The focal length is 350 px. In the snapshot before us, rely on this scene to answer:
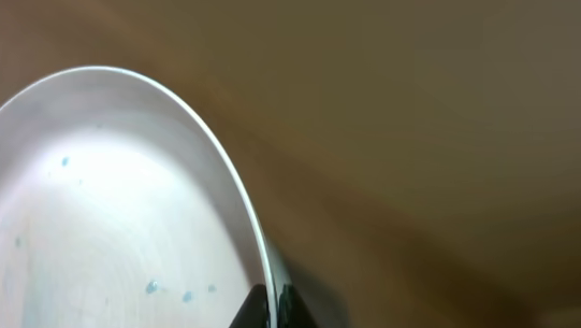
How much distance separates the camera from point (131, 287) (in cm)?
12.2

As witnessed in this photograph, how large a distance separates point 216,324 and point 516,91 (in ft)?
1.584

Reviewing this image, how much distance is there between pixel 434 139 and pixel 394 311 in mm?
260

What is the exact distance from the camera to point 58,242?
0.421 ft

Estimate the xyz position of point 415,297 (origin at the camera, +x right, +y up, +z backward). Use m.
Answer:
(0.200, -0.214, -0.563)

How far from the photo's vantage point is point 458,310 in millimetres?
624

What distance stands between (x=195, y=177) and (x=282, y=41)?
1.225 feet

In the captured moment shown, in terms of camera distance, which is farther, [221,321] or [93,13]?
[93,13]

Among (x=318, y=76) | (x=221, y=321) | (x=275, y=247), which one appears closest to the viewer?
(x=221, y=321)

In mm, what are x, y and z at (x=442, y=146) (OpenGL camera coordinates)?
(227, 25, -532)

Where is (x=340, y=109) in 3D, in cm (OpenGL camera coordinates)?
(7.3, 8.0, -51.6)

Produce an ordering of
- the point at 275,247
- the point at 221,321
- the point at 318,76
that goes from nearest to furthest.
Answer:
the point at 221,321 < the point at 275,247 < the point at 318,76

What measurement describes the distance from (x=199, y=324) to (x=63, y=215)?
68 mm

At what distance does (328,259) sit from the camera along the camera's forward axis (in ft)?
1.588

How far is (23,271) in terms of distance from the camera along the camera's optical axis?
0.418 ft

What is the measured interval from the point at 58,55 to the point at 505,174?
63.2 cm

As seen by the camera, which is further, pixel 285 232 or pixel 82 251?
pixel 285 232

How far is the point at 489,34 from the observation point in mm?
415

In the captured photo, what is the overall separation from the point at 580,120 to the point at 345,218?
1.101 ft

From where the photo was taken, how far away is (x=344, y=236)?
1.757 ft

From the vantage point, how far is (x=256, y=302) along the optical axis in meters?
0.078

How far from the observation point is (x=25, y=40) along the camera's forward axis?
0.372 m

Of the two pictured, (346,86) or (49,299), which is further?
(346,86)
